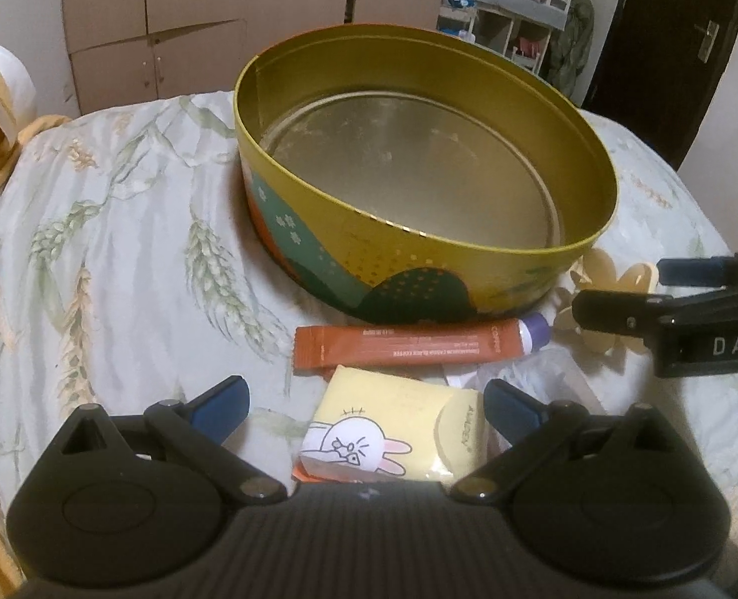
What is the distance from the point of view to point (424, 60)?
12.12 inches

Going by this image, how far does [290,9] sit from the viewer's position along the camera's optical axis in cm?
110.4

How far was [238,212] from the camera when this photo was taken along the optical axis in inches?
9.30

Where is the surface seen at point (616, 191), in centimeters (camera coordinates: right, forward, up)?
(17.1, 20.7, 7.4)

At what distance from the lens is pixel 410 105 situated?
0.34 meters

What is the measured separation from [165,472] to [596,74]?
9.506 ft

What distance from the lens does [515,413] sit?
0.11m

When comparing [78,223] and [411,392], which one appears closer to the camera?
[411,392]

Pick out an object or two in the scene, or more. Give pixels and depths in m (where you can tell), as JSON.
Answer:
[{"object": "dark door", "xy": [672, 49]}, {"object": "yellow rabbit-print packet", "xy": [398, 422], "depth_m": 0.150}, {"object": "orange sachet", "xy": [403, 348], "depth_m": 0.196}, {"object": "round gold tin", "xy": [353, 253], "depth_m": 0.174}]

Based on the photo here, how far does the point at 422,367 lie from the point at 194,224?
0.563ft

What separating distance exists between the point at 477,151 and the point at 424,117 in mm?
63

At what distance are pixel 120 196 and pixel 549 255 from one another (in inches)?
11.21

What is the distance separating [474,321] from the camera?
0.21m

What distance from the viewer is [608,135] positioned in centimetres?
39.1

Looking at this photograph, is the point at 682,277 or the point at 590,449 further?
the point at 682,277

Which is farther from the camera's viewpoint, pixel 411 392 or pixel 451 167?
pixel 451 167

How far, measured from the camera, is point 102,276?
191 millimetres

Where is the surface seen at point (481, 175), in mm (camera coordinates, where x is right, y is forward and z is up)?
(98, 301, 108)
